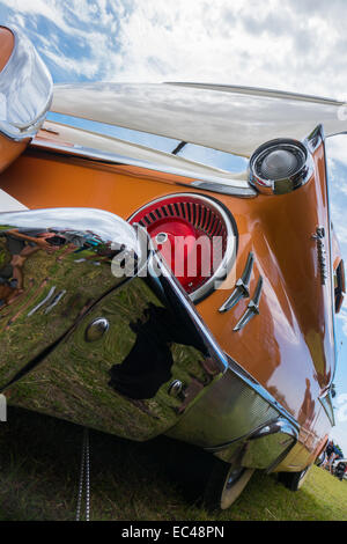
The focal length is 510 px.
Query: Looking at the chrome tail light housing, how wide is it? Answer in cm. No need to be exact. Answer in JSON.
Result: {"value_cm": 17}
Query: Estimate the round chrome ornament at (280, 167)'s real width, not how big it looks in the image. Answer in cm. No need to be exact. Answer in JSON.
Result: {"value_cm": 11}
